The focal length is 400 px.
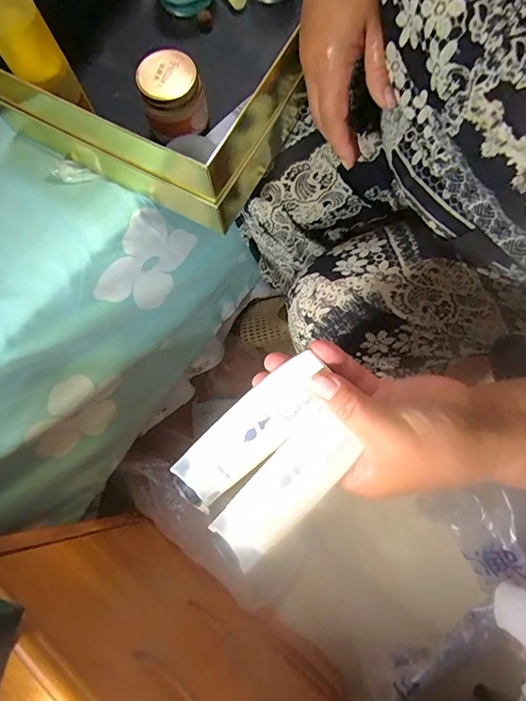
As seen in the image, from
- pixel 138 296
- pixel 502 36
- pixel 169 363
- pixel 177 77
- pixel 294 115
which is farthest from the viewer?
pixel 169 363

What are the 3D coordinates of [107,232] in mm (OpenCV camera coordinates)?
(-152, -115, 395)

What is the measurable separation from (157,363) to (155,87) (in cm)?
32.9

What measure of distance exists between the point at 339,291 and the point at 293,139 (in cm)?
16.7

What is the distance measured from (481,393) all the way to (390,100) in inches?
8.91

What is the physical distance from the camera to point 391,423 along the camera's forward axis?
225 millimetres

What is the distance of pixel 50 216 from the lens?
392 mm

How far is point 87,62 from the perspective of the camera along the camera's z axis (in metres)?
0.42

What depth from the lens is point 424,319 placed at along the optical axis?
375 mm

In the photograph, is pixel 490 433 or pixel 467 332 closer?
pixel 490 433

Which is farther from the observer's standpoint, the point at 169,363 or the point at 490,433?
the point at 169,363

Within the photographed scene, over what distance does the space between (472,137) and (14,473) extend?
52.9cm

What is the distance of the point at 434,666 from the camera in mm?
573

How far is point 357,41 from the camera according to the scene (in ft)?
0.93

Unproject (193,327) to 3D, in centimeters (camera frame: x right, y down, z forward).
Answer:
(-10.1, -3.3, 58.8)

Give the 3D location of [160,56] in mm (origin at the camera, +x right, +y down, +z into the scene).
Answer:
(-91, -261, 360)

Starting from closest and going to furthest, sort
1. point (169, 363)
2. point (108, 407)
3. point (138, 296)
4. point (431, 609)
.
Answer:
point (138, 296), point (108, 407), point (169, 363), point (431, 609)

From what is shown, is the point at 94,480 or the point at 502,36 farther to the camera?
the point at 94,480

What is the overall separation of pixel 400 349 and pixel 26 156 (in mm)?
420

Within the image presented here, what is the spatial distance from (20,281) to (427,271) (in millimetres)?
376

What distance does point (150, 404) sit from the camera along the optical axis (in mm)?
601

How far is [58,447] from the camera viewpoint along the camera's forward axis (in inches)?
19.39

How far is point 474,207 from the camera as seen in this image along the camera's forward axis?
0.29 m
